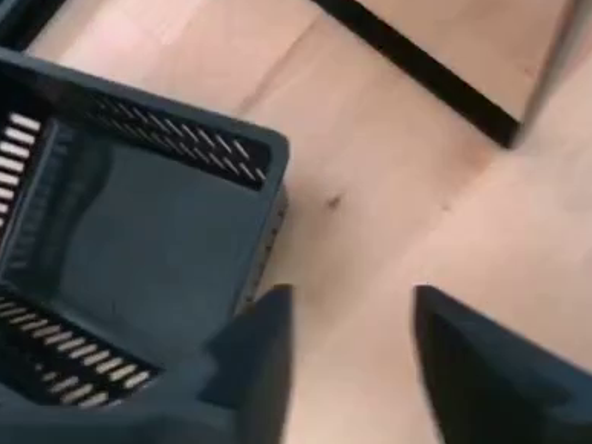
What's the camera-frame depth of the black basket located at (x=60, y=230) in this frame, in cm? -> It's 23.3 cm away.
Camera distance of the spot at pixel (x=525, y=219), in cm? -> That's 17.7 cm.
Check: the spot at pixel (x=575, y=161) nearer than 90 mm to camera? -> no
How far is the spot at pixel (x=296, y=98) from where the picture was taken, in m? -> Its depth is about 0.208 m.
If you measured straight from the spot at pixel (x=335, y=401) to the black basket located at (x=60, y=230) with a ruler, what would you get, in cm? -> Estimated: 14.8 cm.
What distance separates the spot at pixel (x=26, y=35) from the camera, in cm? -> The camera is 25.2 cm from the spot at pixel (x=26, y=35).
